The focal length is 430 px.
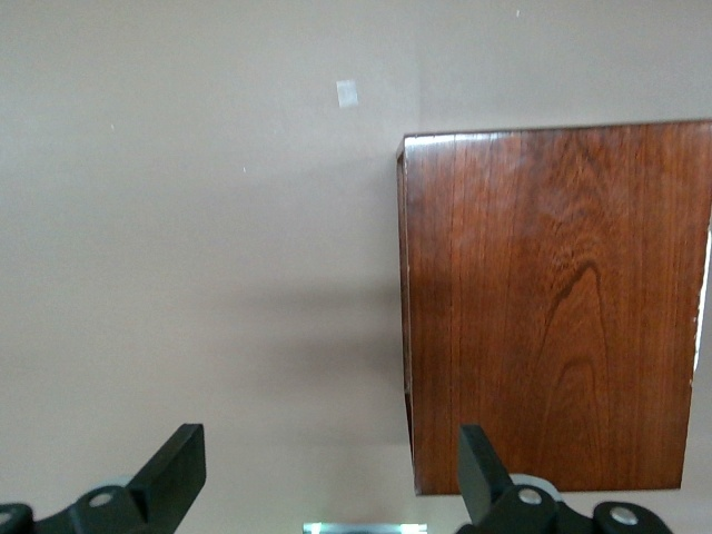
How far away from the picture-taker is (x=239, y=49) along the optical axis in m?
0.541

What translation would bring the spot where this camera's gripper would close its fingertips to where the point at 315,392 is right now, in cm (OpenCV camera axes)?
(-5.4, 11.4, 46.6)

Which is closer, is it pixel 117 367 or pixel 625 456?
pixel 625 456

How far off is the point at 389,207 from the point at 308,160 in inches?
4.85

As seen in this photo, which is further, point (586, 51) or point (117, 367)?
point (117, 367)

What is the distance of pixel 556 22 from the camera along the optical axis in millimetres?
522

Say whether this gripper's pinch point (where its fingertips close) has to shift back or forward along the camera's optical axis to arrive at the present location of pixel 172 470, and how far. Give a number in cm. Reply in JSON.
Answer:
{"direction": "back", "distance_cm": 3.9}

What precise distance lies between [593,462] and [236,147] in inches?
21.36

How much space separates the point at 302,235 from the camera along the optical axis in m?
0.586

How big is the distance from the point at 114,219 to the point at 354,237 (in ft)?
1.092

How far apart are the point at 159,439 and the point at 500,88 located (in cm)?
69.7

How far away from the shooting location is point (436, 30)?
52.9 centimetres

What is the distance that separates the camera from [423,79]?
541mm

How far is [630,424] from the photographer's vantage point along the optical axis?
1.319 feet

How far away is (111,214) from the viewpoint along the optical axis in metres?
0.589

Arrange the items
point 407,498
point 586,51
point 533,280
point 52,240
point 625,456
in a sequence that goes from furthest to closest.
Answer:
point 407,498
point 52,240
point 586,51
point 625,456
point 533,280

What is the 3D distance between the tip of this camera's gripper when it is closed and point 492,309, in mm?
256

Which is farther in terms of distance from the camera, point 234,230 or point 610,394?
point 234,230

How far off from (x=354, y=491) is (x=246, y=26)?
671mm

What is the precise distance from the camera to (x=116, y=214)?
23.20 inches

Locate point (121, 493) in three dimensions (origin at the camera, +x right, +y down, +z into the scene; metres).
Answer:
(-0.059, 0.055, 0.106)

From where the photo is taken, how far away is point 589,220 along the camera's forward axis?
0.365 metres

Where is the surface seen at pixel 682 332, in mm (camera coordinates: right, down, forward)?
(288, 54, 381)

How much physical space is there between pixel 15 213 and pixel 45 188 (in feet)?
0.193

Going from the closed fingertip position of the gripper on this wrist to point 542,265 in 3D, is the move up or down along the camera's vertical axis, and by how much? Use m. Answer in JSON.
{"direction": "up", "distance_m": 0.068}

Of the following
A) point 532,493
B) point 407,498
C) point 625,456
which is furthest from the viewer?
point 407,498

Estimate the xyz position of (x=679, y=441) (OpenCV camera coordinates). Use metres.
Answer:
(0.302, 0.160, 0.404)
